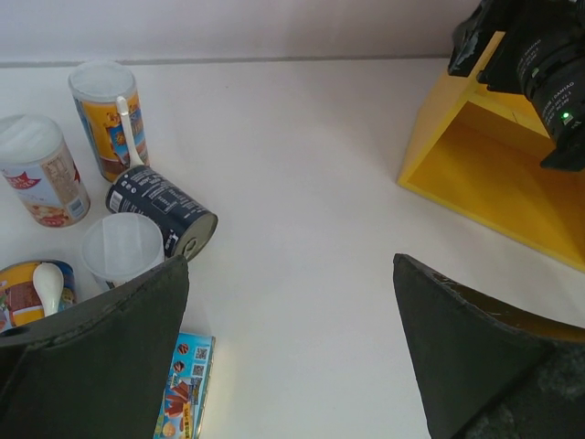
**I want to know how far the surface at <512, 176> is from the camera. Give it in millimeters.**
648mm, roughly.

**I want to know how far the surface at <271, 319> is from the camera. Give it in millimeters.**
423mm, roughly.

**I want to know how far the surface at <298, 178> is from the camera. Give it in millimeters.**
549mm, roughly.

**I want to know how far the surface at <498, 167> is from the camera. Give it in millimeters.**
655mm, roughly.

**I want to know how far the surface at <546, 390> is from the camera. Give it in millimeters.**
61mm, roughly.

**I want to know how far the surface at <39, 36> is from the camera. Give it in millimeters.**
562mm, roughly.

